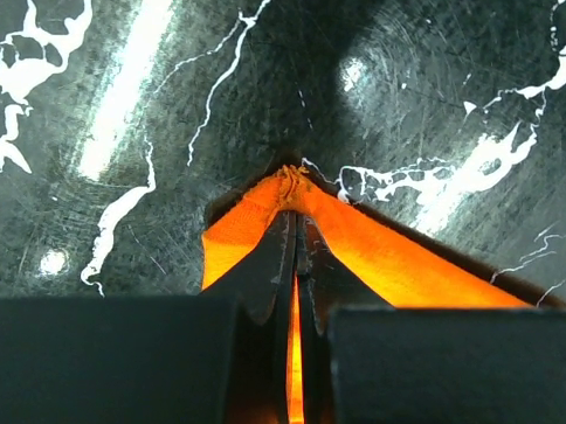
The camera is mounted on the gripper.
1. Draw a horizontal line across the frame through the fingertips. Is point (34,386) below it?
Yes
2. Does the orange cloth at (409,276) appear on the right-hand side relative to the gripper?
Yes
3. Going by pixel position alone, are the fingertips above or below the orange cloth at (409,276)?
Above
